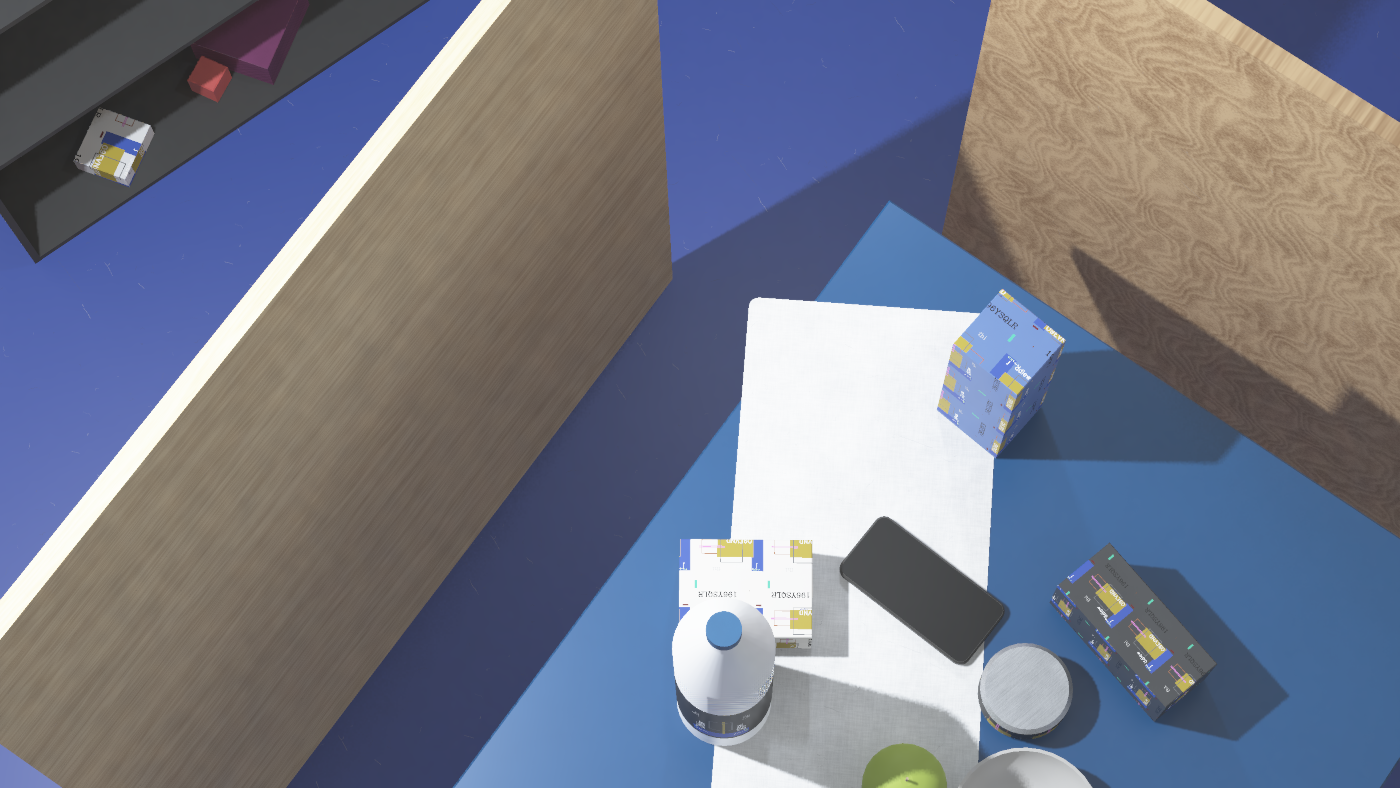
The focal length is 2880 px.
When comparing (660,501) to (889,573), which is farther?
(660,501)

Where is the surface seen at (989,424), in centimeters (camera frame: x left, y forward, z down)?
(-26.8, 265.8, 2.8)

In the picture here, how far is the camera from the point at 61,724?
98.82 inches

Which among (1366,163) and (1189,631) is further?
(1189,631)

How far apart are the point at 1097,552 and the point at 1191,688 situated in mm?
152

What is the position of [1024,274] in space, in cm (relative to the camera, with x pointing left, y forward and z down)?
(-36.8, 326.3, -13.6)

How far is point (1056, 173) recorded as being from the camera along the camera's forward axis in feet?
9.698

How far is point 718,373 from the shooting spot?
3536 mm

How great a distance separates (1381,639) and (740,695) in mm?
650

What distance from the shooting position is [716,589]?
264.6 cm

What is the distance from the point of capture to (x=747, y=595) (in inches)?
104.09

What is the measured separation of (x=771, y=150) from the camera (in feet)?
11.875

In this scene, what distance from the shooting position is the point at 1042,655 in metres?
2.641

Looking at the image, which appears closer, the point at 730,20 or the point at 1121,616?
the point at 1121,616

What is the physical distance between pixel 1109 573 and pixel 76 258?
1538mm

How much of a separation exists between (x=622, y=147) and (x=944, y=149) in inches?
29.09

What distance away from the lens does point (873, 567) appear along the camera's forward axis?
8.836ft
